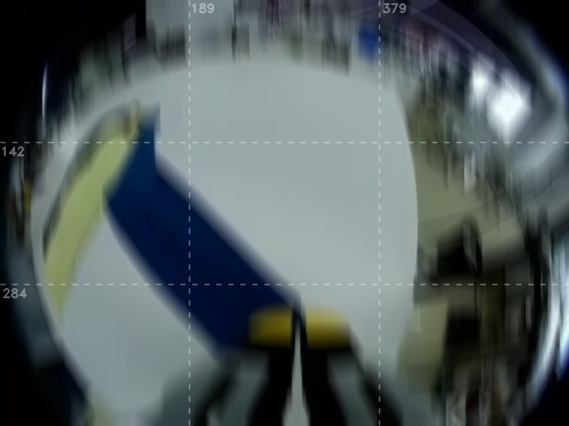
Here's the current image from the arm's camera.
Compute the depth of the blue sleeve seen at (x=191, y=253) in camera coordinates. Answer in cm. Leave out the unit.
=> 14.8
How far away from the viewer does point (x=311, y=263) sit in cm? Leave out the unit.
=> 17.3
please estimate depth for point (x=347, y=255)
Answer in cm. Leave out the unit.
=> 18.0
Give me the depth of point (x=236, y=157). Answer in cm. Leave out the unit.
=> 22.5
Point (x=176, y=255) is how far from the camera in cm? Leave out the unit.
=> 14.4
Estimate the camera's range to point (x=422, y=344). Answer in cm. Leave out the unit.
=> 83.2
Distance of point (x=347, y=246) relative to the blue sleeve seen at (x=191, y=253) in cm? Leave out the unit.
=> 15.1
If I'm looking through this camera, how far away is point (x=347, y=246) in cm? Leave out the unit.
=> 18.5
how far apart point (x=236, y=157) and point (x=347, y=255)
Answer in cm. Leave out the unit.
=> 18.2
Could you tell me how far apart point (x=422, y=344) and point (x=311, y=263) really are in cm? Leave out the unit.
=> 127.7
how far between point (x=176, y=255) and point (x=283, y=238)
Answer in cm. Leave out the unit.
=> 10.4
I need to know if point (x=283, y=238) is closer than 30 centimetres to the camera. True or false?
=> True.
